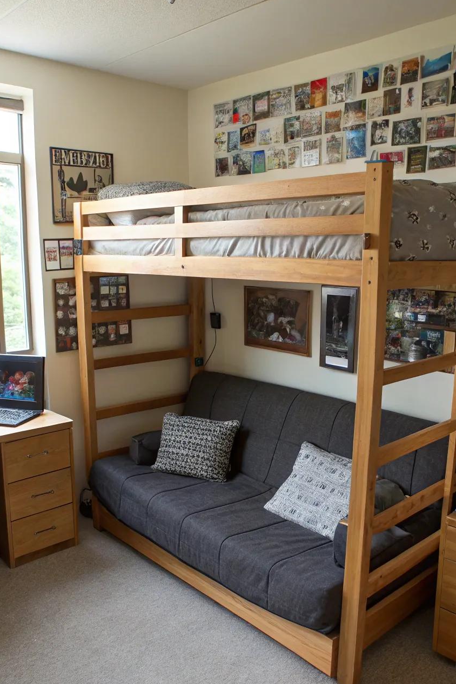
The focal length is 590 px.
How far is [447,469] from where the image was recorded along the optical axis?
8.40 feet

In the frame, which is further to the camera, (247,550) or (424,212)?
(247,550)

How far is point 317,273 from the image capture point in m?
2.09

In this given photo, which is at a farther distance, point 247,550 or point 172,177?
point 172,177

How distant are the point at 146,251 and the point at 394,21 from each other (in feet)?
5.00

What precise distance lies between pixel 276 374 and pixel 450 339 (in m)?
1.14

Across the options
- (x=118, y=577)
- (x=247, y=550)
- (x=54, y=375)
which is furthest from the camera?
(x=54, y=375)

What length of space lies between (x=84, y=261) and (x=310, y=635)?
222cm

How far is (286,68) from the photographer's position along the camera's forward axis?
3290 mm

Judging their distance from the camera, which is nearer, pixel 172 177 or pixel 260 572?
pixel 260 572

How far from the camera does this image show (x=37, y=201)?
3.34 m

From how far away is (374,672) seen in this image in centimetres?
226

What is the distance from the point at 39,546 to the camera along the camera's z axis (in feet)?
10.1

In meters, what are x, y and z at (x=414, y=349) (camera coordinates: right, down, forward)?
(0.89, 0.03, 2.83)

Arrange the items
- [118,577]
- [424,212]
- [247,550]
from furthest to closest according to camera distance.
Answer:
[118,577], [247,550], [424,212]

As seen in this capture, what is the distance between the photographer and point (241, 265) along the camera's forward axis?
2.36 metres

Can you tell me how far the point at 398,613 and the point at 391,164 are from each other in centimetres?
183

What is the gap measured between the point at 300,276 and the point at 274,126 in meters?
1.57

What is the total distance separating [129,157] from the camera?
3.71 metres

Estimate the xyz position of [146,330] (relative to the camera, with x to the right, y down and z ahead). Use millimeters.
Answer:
(-535, -77, 3873)

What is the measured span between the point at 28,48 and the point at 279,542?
2747mm

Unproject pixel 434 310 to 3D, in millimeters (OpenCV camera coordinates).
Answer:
(954, -147, 2741)

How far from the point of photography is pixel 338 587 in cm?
217
